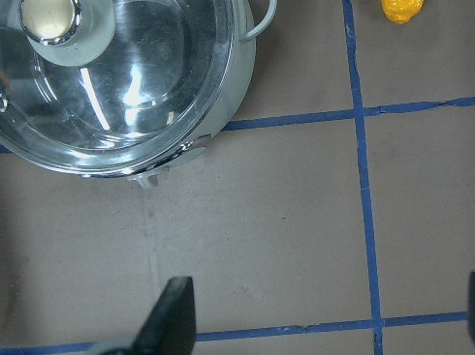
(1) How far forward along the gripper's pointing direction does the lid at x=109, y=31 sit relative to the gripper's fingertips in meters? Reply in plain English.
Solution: Along where the gripper points, the separation between its tips and the lid at x=109, y=31 is 0.185 metres.
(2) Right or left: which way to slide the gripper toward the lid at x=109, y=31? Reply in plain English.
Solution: In the photo, the lid at x=109, y=31 is found to the left of the gripper.
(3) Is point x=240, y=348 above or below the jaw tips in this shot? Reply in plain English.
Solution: Point x=240, y=348 appears below the jaw tips in the shot.
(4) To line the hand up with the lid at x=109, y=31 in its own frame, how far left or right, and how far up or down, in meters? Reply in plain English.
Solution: The sideways and vertical offset from the gripper's axis to the lid at x=109, y=31 is 0.151 metres to the left and 0.110 metres up.
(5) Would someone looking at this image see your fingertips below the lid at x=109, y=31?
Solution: Yes.
